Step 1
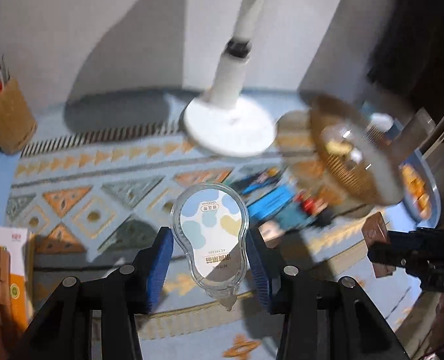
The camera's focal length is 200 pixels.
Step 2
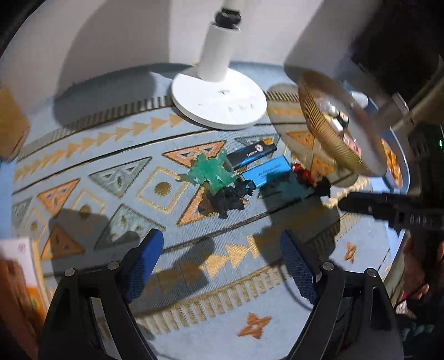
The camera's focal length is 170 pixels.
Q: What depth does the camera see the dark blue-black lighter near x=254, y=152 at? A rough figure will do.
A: Close to 218 millimeters.
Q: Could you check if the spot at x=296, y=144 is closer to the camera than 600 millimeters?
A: yes
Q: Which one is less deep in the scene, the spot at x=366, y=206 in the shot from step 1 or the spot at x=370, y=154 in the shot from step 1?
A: The spot at x=366, y=206 in the shot from step 1 is closer.
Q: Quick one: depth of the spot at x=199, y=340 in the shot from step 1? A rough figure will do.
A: About 163 millimeters.
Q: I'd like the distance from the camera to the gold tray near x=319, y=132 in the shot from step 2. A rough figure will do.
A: It's roughly 227 millimeters from the lens.
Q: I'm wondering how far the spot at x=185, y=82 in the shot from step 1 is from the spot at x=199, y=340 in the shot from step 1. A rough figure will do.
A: I get 414 millimeters.
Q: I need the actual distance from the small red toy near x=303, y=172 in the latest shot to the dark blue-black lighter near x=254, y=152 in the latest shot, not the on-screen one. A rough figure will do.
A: Close to 77 millimeters.
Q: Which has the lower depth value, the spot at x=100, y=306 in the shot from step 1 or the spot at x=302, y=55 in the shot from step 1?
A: the spot at x=100, y=306 in the shot from step 1
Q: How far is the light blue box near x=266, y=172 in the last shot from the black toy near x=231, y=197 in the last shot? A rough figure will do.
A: About 62 millimeters.
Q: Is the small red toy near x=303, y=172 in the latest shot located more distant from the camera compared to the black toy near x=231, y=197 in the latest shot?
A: yes
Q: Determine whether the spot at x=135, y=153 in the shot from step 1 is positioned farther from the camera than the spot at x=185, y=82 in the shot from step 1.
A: no
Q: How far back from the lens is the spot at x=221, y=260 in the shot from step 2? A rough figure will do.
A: Roughly 170 millimeters.
